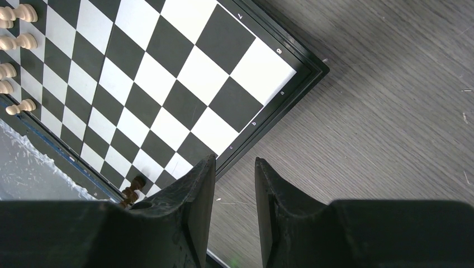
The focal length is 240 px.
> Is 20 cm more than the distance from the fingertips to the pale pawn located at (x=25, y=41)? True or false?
false
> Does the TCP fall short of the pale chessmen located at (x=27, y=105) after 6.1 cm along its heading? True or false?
true
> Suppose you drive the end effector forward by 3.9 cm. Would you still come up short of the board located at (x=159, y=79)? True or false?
true
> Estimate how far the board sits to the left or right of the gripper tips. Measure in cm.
6.8 cm to the left, more or less.
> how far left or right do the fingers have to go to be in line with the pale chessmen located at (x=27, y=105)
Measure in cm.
27.2 cm to the left to line up with the pale chessmen located at (x=27, y=105).
